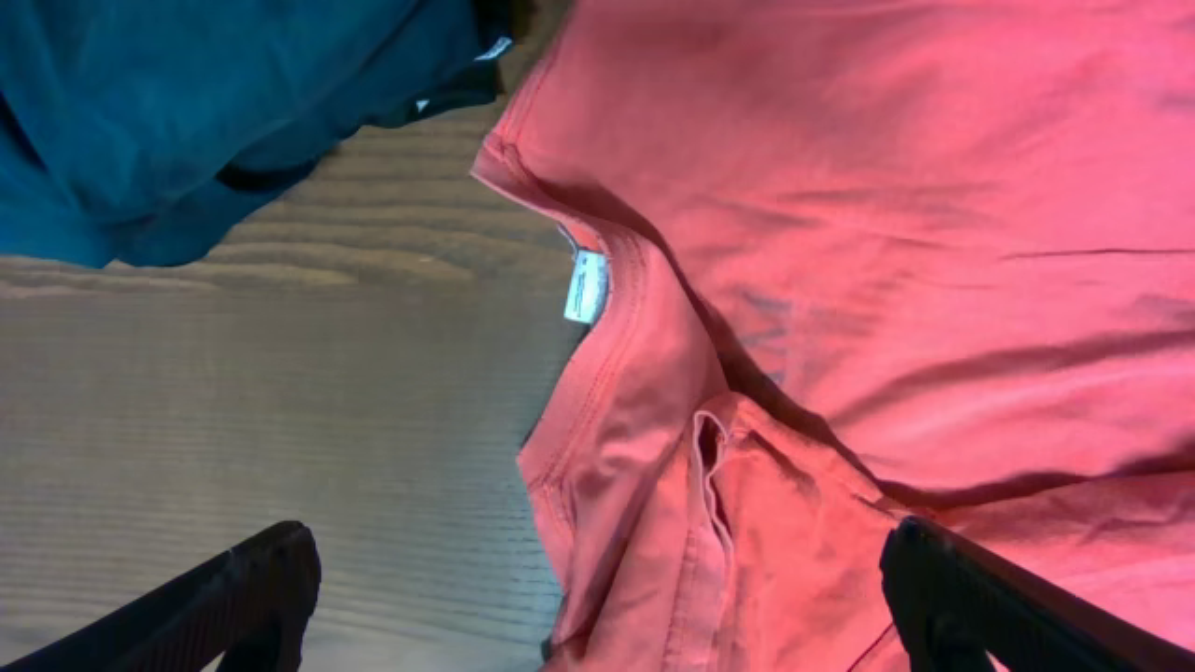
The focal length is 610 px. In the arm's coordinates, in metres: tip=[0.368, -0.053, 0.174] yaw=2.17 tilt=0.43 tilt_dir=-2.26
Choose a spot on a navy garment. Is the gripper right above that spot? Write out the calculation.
Navy garment: pixel (180, 101)
Going straight down, the gripper lands at: (650, 395)
Offset right in the picture ≈ -0.136 m
Offset up in the picture ≈ 0.100 m
Picture right, in the arm's axes = (cos(yaw), sin(yaw)) = (cos(2.17), sin(2.17)) = (-0.564, 0.826)
Picture up, in the arm's axes = (-sin(yaw), cos(yaw)) = (-0.826, -0.564)
Move = offset right * picture right + offset up * picture up = -0.136 * (-0.564, 0.826) + 0.100 * (-0.826, -0.564) = (-0.006, -0.169) m
Target = tip + move = (0.368, -0.053) + (-0.006, -0.169) = (0.362, -0.222) m
Distance to move = sqrt((-0.006)^2 + (-0.169)^2) = 0.169 m
Lined up (within 0.02 m)? 0.169 >= 0.02, so no
